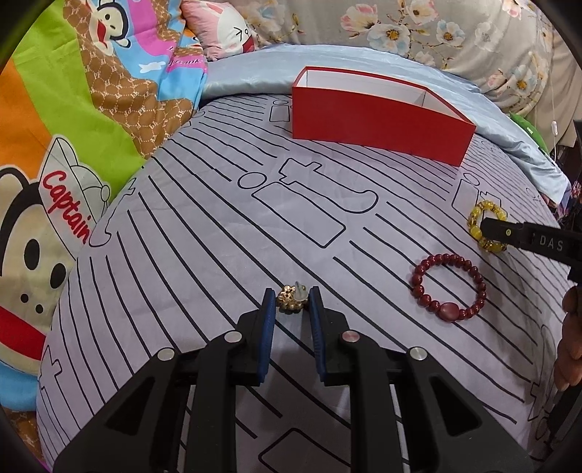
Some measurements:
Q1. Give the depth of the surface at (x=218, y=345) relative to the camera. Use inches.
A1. about 2.7 inches

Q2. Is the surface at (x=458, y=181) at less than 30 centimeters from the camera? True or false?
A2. true

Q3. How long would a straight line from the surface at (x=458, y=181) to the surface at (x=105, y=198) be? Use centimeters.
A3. about 40.6 centimeters

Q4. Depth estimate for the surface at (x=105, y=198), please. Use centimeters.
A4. about 18.5 centimeters

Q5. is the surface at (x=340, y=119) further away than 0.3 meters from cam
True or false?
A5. false

